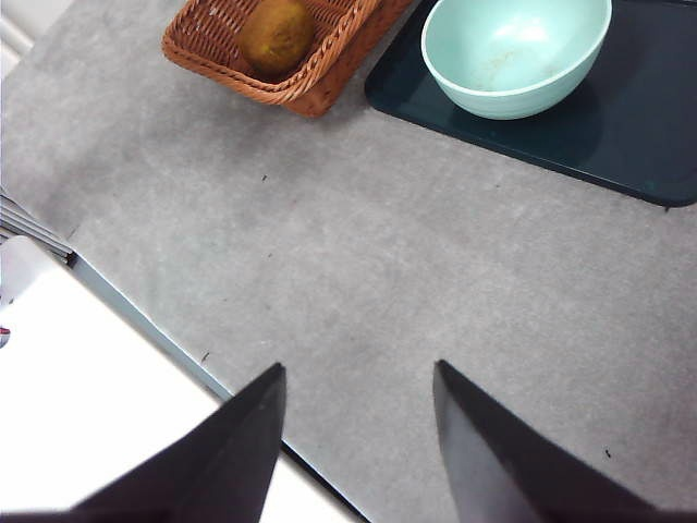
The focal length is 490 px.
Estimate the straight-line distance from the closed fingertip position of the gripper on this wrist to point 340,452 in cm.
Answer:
20.7

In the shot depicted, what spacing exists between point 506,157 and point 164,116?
35.0cm

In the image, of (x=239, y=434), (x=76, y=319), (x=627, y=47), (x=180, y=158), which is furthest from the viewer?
(x=180, y=158)

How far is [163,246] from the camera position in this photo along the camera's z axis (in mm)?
434

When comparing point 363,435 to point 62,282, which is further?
point 62,282

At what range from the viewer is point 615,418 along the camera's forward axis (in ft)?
0.871

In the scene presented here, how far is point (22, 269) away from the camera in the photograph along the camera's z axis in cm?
48.4

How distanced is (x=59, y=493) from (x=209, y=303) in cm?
17.6

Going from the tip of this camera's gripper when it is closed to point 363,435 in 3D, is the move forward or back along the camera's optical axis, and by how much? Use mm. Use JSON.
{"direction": "forward", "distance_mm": 185}

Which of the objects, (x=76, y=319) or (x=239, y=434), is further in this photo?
(x=76, y=319)

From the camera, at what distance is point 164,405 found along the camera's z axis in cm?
36.5

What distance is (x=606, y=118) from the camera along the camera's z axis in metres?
0.334

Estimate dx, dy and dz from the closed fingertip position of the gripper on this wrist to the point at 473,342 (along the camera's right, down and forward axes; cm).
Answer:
(7.2, 2.2, 18.4)

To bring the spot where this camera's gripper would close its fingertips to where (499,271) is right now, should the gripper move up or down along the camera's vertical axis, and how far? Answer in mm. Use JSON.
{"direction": "up", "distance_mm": 22}

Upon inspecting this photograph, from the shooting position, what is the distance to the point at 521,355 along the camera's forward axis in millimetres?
295

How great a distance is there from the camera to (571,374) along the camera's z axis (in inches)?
11.09

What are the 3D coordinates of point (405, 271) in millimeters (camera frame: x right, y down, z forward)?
(34, 8, 343)

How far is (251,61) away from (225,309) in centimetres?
22.3

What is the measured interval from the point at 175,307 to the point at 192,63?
8.23 inches

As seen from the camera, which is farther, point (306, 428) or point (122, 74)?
point (122, 74)

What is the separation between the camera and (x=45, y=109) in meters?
0.594

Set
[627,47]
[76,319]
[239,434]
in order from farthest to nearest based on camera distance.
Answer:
[76,319] → [627,47] → [239,434]

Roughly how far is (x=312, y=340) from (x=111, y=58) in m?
0.464

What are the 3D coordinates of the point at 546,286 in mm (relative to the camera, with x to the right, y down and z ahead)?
(117, 16, 306)

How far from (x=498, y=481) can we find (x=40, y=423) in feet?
1.427

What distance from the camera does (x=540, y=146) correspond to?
341 mm

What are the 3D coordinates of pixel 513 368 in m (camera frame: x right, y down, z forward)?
(0.093, 0.065, 0.293)
